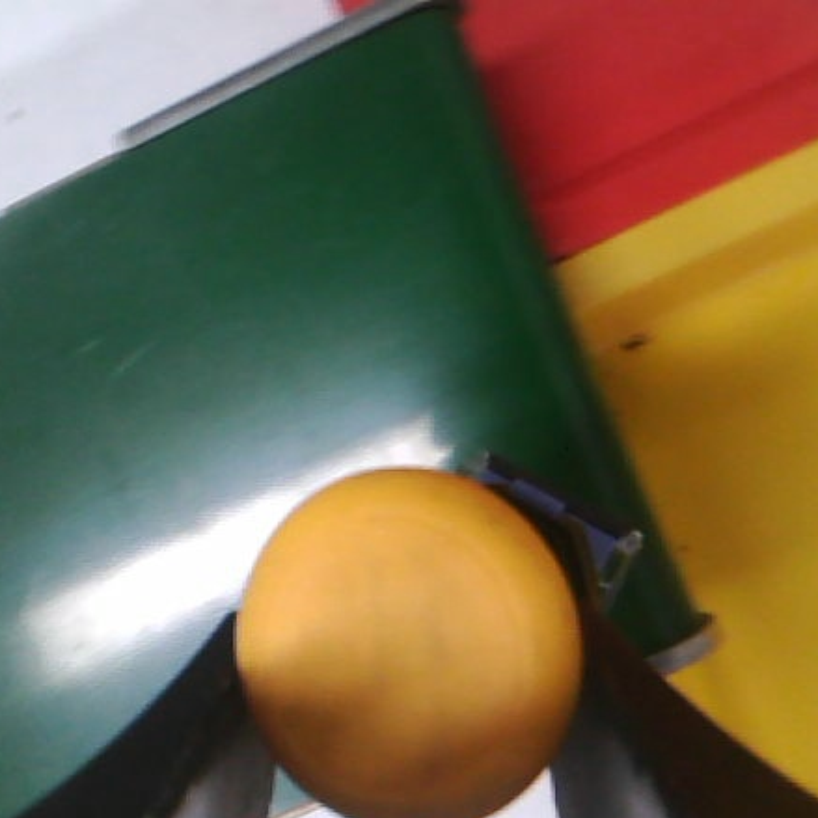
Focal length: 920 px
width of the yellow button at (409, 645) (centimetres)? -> approximately 3.6cm
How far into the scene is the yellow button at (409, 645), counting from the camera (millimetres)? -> approximately 96mm
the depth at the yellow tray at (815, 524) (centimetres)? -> approximately 25.3cm
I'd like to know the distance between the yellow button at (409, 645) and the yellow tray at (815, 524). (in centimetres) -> approximately 19.4cm
